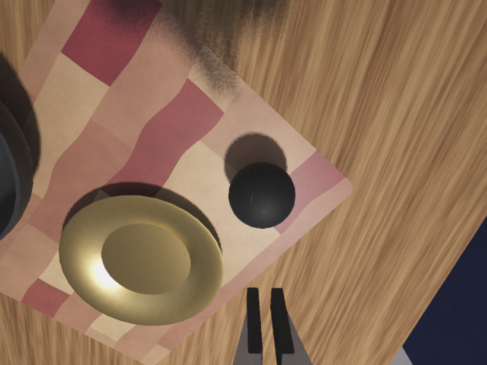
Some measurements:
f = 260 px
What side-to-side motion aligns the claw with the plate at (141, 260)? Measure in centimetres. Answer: 11.8 centimeters to the left to line up with the plate at (141, 260).
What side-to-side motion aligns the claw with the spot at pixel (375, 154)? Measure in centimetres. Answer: 11.2 centimeters to the right to line up with the spot at pixel (375, 154).
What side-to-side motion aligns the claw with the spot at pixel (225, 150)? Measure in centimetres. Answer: 2.5 centimeters to the left to line up with the spot at pixel (225, 150).
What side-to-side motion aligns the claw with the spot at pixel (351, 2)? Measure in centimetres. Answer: 7.1 centimeters to the right to line up with the spot at pixel (351, 2).
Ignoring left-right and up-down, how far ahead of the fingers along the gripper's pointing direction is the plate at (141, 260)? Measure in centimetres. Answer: About 13.9 centimeters.
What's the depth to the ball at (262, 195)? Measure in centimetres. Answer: Looks like 19.6 centimeters.
